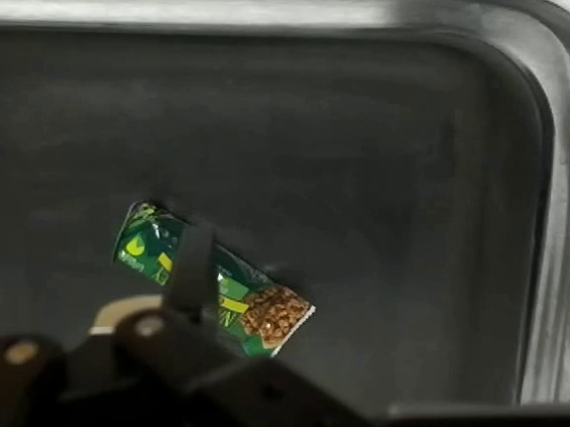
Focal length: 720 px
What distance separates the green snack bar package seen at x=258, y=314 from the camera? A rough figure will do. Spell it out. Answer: nineteen inches
